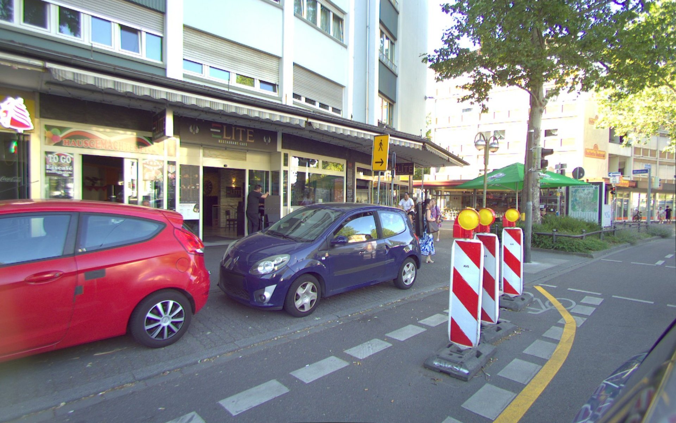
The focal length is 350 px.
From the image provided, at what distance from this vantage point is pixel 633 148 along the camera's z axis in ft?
109

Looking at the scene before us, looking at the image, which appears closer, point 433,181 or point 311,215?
point 311,215

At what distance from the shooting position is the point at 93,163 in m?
12.0

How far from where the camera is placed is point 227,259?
4979mm

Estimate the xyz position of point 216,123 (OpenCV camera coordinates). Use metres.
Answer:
(-3.30, -2.25, 9.80)

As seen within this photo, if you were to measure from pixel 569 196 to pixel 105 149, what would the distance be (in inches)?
718

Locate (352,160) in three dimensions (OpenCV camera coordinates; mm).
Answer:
(799, -1837, 14273)

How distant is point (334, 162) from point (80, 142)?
27.8ft

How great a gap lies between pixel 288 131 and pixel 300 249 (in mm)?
7445

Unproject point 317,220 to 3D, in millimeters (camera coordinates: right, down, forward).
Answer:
(-235, 192, 5272)

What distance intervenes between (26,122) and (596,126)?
37.0m

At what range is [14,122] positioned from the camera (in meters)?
6.96

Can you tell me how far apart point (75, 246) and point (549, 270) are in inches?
348

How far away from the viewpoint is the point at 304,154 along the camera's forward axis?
39.5 feet

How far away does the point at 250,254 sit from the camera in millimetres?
4727

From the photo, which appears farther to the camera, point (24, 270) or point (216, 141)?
point (216, 141)

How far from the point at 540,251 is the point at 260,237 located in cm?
938

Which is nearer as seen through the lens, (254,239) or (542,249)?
(254,239)

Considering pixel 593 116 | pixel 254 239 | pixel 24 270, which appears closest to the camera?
pixel 24 270

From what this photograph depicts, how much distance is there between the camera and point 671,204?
31.4 meters

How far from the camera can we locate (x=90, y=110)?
7.85m

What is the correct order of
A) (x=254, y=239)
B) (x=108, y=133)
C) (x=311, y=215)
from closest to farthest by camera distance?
(x=254, y=239), (x=311, y=215), (x=108, y=133)

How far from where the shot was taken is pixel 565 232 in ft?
37.6
